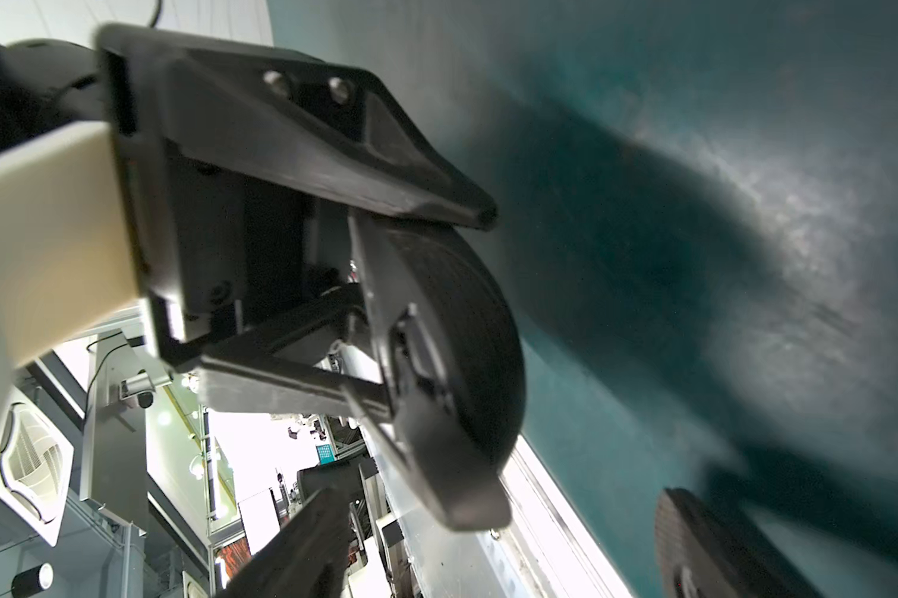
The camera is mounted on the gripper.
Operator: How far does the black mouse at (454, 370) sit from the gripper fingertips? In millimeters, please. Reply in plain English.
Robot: Right now, the black mouse at (454, 370) is 41 mm from the gripper tips.
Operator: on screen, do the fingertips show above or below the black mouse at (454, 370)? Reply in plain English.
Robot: In the picture, the fingertips are below the black mouse at (454, 370).
